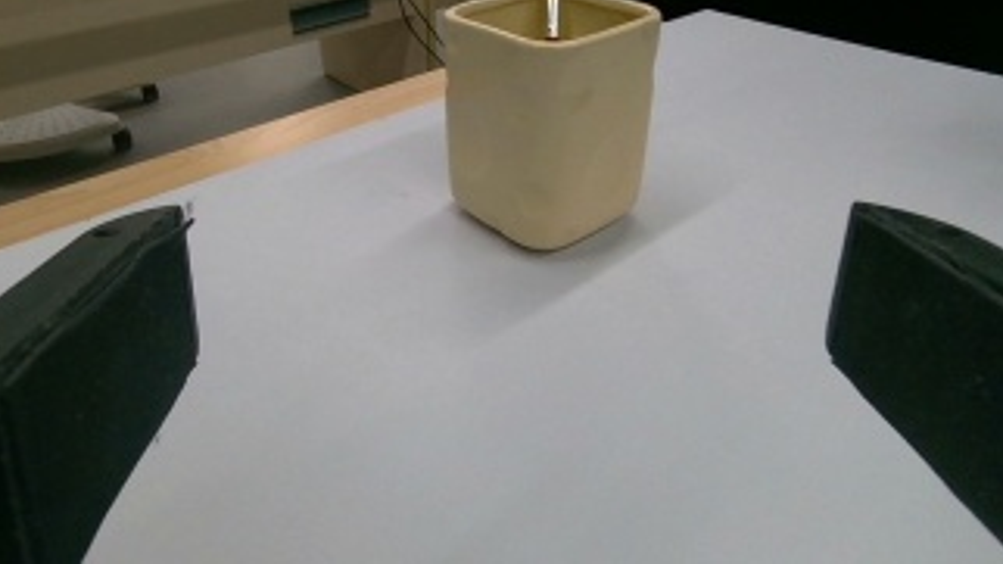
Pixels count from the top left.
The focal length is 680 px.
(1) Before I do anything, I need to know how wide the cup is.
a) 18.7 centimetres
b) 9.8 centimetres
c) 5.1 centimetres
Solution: b
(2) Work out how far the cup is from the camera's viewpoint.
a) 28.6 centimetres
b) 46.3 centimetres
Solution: a
